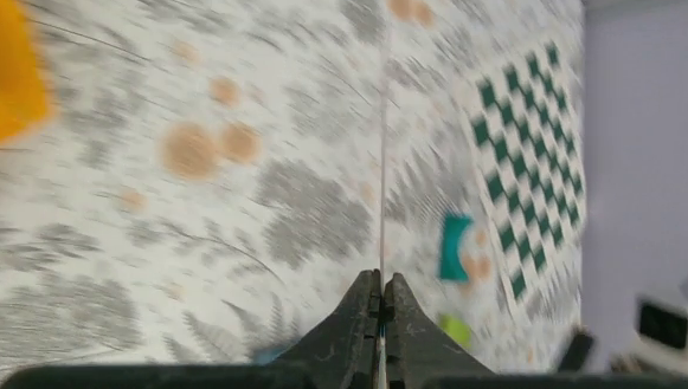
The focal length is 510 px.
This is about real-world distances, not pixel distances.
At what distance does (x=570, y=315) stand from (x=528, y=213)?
0.756 ft

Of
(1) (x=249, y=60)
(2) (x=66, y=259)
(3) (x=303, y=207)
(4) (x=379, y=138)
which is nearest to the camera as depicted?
(2) (x=66, y=259)

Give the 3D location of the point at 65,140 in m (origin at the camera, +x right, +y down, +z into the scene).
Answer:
(-0.161, -0.031, 0.312)

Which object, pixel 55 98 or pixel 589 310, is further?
pixel 589 310

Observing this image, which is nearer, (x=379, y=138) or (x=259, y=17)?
(x=259, y=17)

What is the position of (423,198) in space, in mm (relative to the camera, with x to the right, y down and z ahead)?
(86, 4, 546)

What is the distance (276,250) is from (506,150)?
391 millimetres

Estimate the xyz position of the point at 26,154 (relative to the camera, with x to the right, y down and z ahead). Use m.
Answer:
(-0.175, -0.022, 0.298)

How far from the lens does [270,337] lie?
1.323ft

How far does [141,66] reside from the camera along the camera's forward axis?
34.4 centimetres

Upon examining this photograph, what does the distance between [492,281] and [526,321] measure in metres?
0.117

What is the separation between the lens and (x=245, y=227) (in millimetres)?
392

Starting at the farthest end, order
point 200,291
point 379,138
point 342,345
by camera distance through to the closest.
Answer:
point 379,138
point 200,291
point 342,345

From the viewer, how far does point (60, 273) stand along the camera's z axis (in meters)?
0.306

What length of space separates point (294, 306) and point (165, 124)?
0.568 ft

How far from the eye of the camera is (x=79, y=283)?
31.3cm

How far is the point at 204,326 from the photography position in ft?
1.197

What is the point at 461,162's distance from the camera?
0.596 metres

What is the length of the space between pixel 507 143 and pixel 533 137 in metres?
0.079

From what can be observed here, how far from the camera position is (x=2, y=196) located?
0.289 m

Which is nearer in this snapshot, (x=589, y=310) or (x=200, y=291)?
(x=200, y=291)

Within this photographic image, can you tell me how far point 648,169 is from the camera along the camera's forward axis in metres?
0.812

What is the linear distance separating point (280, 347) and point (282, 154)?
155 mm
